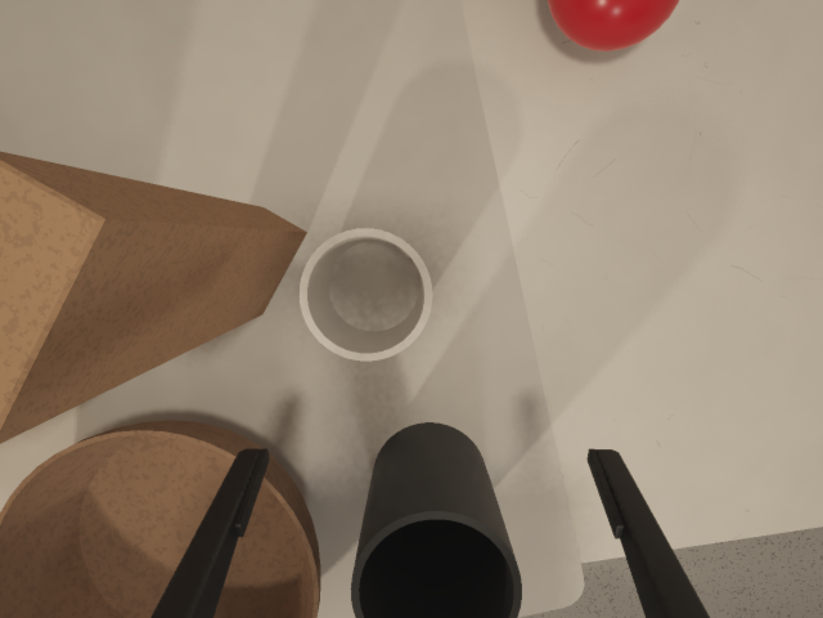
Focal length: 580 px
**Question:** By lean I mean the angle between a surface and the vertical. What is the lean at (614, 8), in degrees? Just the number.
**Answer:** 41

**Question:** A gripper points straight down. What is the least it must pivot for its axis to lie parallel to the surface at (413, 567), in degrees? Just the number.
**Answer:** 0

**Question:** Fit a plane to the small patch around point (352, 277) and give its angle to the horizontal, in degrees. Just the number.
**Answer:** 0

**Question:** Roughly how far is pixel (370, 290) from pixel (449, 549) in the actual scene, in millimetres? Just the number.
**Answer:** 131

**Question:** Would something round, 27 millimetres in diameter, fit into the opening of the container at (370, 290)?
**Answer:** Yep.

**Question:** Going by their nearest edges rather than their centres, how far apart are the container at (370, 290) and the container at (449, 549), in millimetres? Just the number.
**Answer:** 46

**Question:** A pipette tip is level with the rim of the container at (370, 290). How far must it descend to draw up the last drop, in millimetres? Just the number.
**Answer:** 45

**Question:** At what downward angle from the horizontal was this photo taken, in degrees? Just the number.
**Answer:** 83

